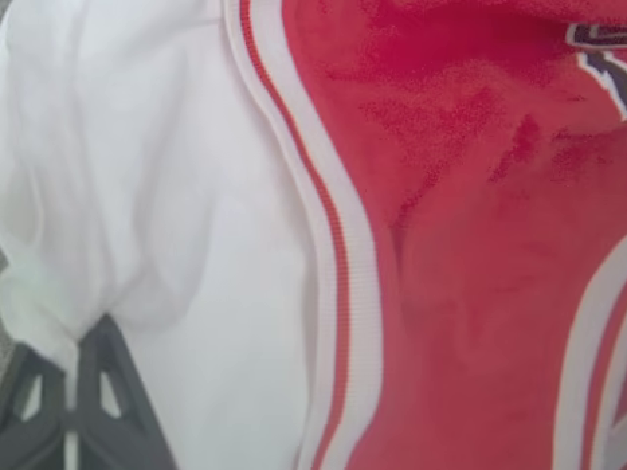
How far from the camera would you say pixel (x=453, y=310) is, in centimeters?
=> 18.7
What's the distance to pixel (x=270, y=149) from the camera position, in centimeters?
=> 17.4
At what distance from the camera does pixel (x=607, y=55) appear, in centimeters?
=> 20.4
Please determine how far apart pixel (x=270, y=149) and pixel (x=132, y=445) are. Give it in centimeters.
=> 11.1
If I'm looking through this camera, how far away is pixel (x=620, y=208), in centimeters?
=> 22.5
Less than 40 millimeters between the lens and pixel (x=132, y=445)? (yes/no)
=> No.
